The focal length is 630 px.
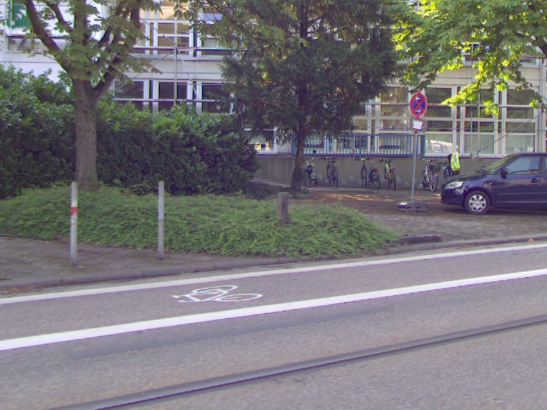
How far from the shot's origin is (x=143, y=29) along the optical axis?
11.2 meters

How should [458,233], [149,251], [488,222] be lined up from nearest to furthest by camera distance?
[149,251]
[458,233]
[488,222]

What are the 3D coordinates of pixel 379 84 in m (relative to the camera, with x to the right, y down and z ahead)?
(3.01, -3.31, 17.91)

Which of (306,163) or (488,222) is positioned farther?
(306,163)

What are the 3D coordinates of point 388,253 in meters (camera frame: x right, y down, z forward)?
(1.65, 0.66, 9.27)

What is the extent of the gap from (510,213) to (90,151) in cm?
976

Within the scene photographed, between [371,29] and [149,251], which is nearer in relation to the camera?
[149,251]

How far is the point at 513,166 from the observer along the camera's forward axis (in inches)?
629

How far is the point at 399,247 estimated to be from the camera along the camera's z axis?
32.6 feet

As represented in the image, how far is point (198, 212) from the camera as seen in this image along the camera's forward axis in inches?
408

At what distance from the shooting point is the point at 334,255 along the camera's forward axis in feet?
30.8

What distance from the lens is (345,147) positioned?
25170mm

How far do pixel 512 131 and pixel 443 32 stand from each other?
11.4 m

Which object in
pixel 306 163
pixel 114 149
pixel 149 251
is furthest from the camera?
pixel 306 163

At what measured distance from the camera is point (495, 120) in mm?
32722

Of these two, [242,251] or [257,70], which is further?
[257,70]

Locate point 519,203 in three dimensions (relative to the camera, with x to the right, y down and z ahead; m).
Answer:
(6.41, -0.06, 16.66)

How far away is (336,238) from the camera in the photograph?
981cm

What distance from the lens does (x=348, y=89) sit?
17388 millimetres

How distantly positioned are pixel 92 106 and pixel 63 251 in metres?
8.20

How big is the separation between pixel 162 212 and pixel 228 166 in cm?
650

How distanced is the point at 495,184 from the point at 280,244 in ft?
27.6

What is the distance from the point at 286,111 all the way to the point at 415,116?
12.6 metres
